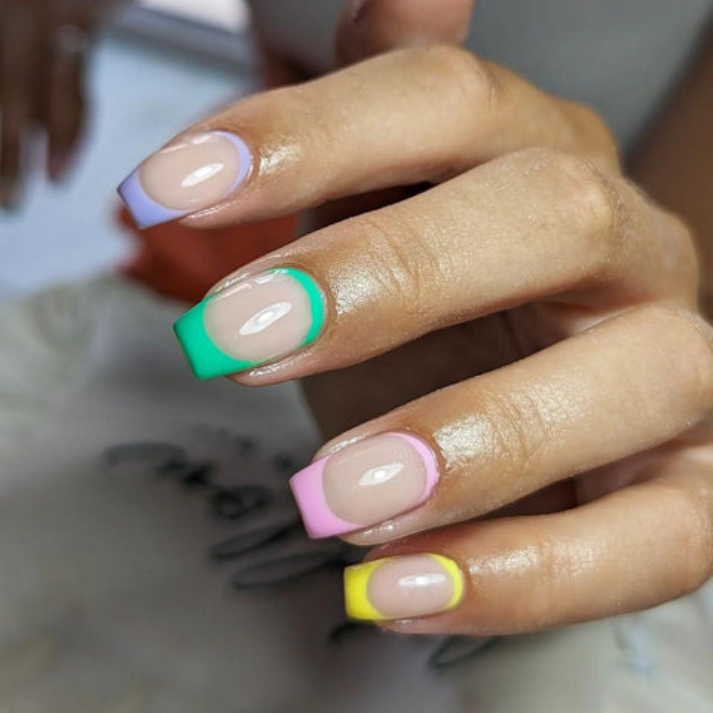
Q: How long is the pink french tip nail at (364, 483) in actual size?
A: A ruler laid along the pink french tip nail at (364, 483) would read about 0.6 inches.
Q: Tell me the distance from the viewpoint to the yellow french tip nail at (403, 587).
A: The distance from the camera to the yellow french tip nail at (403, 587) is 6.4 inches.
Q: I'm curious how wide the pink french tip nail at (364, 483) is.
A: The width of the pink french tip nail at (364, 483) is 0.3 inches.
